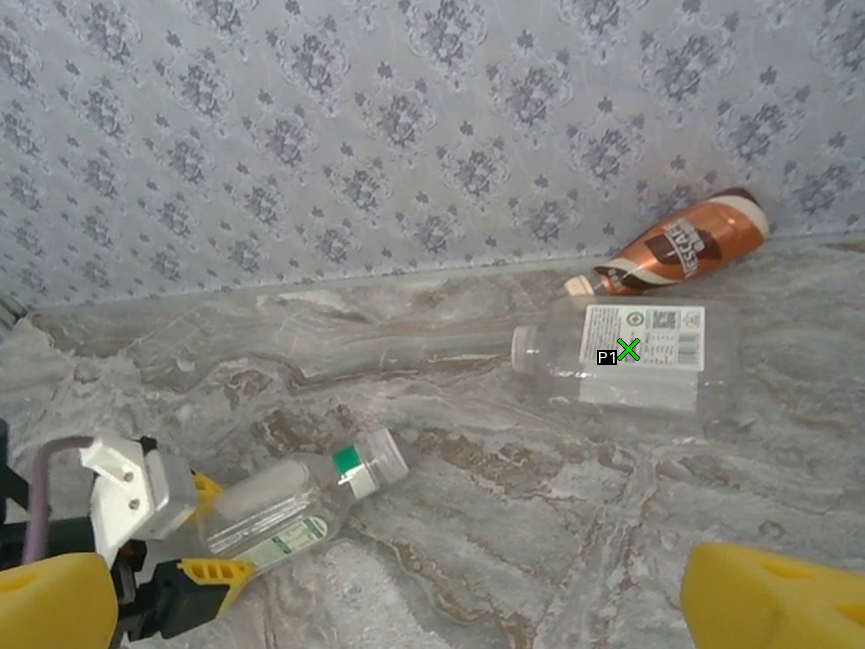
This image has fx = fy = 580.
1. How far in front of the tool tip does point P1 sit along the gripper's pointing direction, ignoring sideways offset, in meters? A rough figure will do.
approximately 0.32 meters
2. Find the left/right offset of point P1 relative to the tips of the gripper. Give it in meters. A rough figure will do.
right by 0.18 meters
